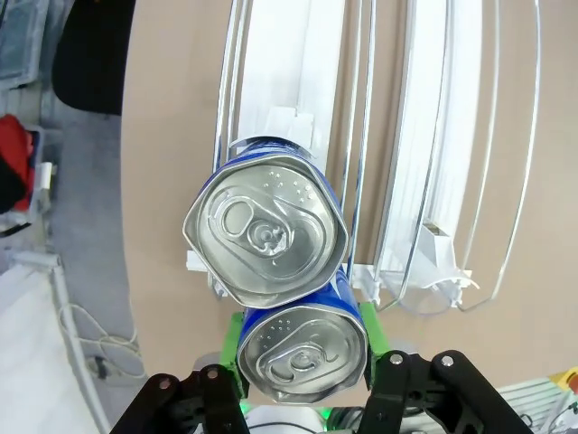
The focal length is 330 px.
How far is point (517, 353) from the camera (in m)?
0.306
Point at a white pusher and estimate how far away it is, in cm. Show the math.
Pixel: (291, 122)
Endpoints: (267, 117), (312, 133)
Size in pixels = sqrt((312 - 267)**2 + (133 - 117)**2) = 48 px
Physical size ~ 3.2 cm
Depth = focal length * physical size / size in pixels = 330 * 3.2 / 48 = 22.0 cm
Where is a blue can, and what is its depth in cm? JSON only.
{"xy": [303, 363], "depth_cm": 11.4}
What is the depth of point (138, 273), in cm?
26.2
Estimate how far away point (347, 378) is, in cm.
11.7
